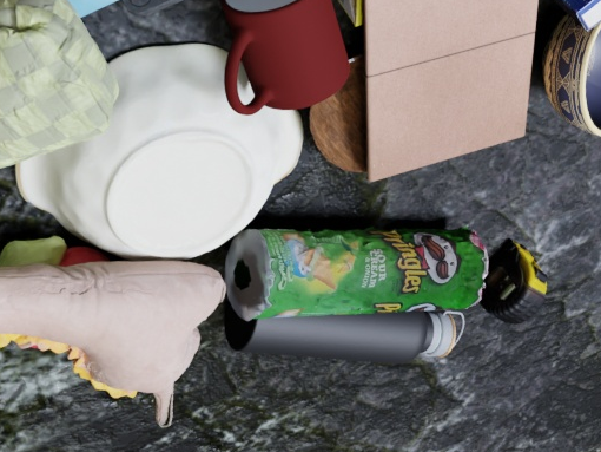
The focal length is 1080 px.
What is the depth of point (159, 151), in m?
0.77
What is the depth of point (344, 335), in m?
0.92
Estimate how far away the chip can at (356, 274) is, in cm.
89.3
